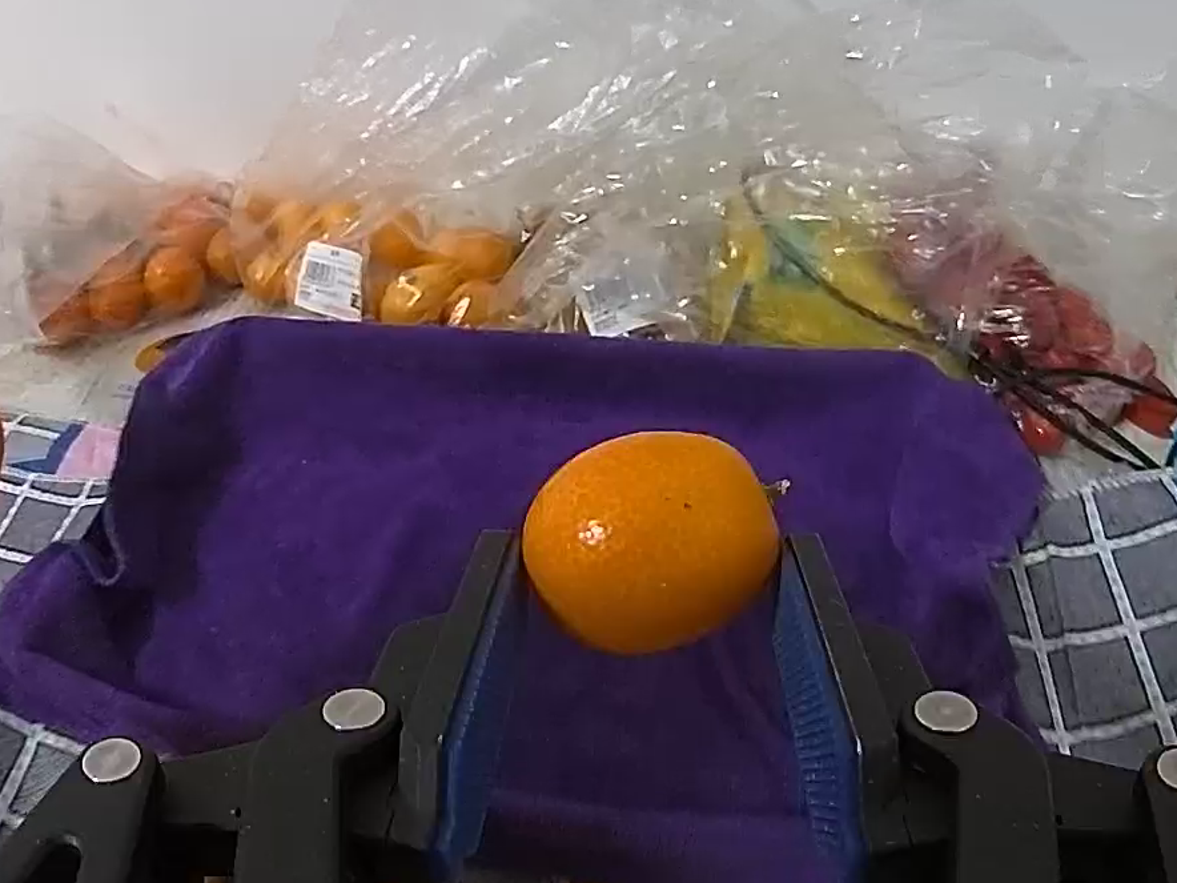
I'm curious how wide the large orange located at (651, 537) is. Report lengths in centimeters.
3.5

